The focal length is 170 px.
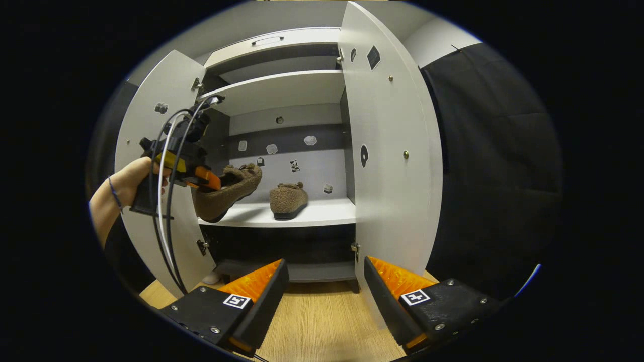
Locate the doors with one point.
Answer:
(387, 166)

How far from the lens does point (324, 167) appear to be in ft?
2.223

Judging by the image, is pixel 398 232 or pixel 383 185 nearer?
pixel 398 232

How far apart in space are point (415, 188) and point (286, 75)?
19.52 inches

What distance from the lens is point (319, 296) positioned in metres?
0.461

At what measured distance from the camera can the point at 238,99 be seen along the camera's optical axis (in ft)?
1.552

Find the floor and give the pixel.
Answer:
(322, 327)

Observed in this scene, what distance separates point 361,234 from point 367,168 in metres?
0.177

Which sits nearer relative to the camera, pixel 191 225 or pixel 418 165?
pixel 418 165

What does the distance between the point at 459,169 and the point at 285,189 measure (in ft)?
3.083

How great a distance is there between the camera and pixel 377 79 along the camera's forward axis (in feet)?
0.564

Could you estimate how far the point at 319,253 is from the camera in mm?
583

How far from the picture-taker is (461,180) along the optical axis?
66.6 cm

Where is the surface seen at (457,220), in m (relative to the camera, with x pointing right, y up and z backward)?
(0.793, -0.239, -0.684)

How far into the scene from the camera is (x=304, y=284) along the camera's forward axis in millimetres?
533

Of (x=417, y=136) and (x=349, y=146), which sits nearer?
(x=417, y=136)

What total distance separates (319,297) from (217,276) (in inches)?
18.07

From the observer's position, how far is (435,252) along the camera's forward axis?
80.0 centimetres

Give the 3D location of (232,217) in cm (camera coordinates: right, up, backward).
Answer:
(-29.4, -12.0, -45.7)
